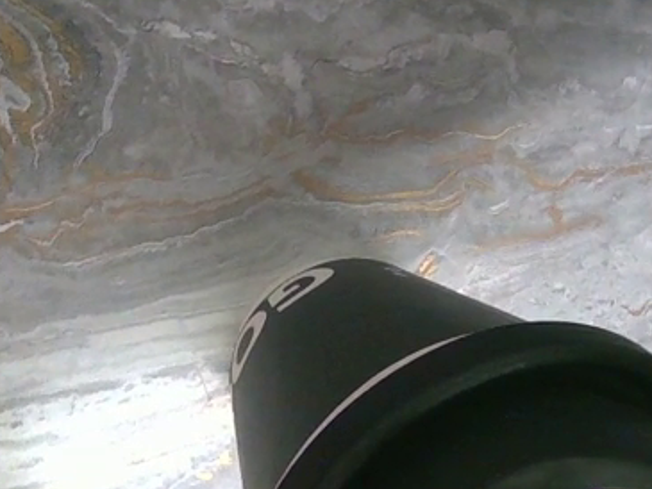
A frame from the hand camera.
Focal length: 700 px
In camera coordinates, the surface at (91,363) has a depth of 0.192 metres.
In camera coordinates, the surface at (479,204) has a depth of 0.214 metres.
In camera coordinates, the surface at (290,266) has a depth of 0.202 metres.
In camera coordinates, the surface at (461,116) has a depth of 0.206 metres.
